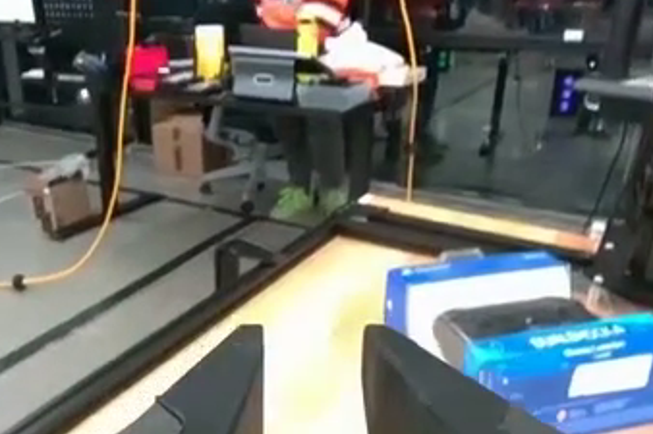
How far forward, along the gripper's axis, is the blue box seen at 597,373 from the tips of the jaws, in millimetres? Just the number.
291

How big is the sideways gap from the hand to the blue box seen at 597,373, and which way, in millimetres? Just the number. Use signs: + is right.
+234

